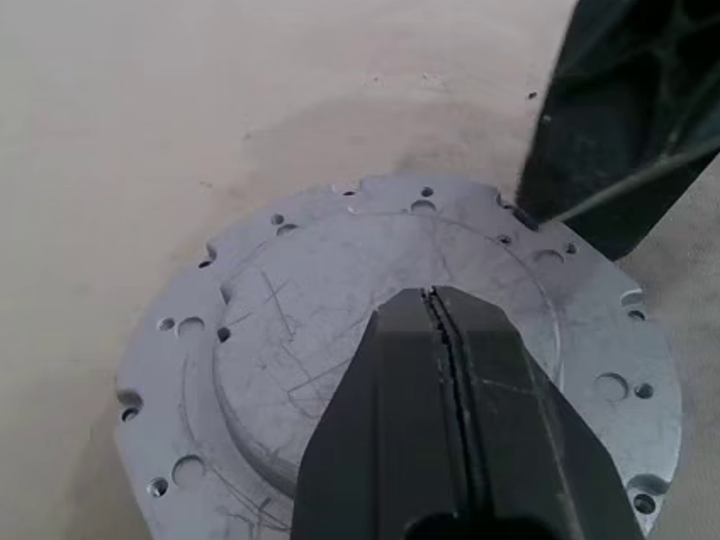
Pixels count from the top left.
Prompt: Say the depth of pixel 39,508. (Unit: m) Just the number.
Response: 0.120

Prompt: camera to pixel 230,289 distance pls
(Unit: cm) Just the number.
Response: 11.7

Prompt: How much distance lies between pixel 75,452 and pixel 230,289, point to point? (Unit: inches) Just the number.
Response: 1.8

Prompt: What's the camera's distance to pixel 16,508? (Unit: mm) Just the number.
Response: 120

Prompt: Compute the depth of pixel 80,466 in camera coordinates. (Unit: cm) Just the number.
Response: 12.4

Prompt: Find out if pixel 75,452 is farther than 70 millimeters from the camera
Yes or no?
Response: Yes.

